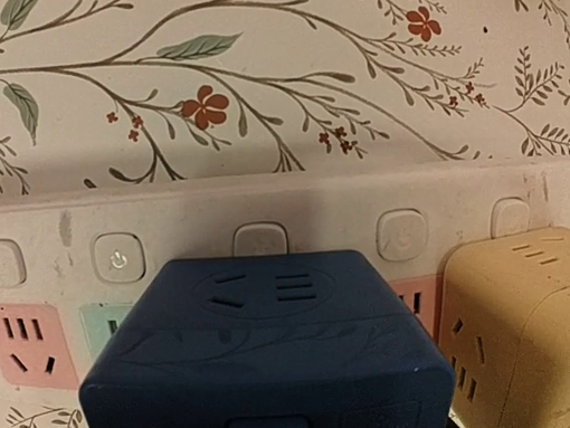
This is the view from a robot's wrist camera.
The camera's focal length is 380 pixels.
Is the spot at pixel x=241, y=51 less than 20 cm from the camera? Yes or no?
Yes

The spot at pixel x=259, y=116 and the spot at pixel x=473, y=11: distance?
Approx. 9.9 cm

Quick one: depth of the spot at pixel x=477, y=103?
Approx. 13.6 cm

How much distance separates the camera from the spot at pixel x=37, y=122?
Approx. 11.8 cm

Is distance camera to the spot at pixel x=473, y=11 smaller than 30 cm? Yes or no?
Yes

Camera-to-spot at pixel x=397, y=305 range?
Approx. 7.4 cm

The spot at pixel x=37, y=122 to the spot at pixel x=241, y=51, how far?
Approx. 8.1 cm

What's the depth of the spot at pixel x=150, y=59 in this frame?
Approx. 11.9 cm

